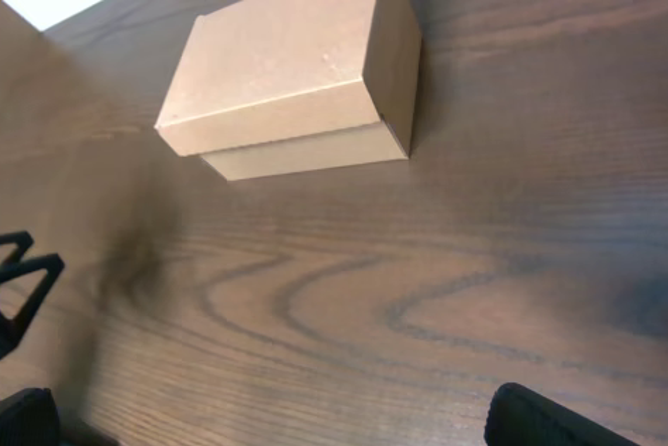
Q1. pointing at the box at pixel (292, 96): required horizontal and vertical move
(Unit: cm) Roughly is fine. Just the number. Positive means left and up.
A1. [-2, +4]

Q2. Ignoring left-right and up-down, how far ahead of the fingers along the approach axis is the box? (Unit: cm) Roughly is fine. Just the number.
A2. 27

